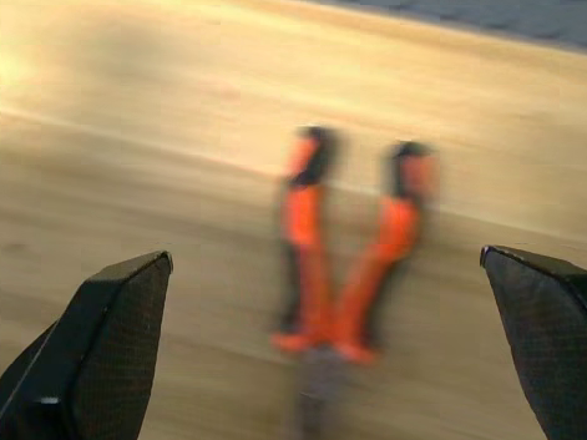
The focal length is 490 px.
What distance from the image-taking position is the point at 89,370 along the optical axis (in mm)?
64

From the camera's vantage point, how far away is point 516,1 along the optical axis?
0.265 metres

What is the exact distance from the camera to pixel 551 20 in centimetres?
27.0

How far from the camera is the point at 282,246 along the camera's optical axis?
21.1cm

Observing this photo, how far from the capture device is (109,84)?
0.241m

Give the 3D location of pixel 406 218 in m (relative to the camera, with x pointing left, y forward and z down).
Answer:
(-0.049, 0.215, 0.000)

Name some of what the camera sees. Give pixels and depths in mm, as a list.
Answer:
- orange-and-black pliers [350,322]: 196 mm

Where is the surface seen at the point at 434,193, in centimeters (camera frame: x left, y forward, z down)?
(-6.3, 22.1, -1.1)

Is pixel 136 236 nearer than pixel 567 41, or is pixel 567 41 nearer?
pixel 136 236

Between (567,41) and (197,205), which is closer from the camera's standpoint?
(197,205)

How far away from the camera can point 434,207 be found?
0.218 meters

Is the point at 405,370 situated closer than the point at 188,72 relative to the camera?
Yes

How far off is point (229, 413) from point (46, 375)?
0.136 meters

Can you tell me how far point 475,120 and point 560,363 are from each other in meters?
0.180

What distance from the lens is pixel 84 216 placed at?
0.215 m

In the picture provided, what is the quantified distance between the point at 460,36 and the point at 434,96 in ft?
0.133

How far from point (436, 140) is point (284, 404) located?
13.7 cm

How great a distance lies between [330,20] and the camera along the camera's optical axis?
0.257 m
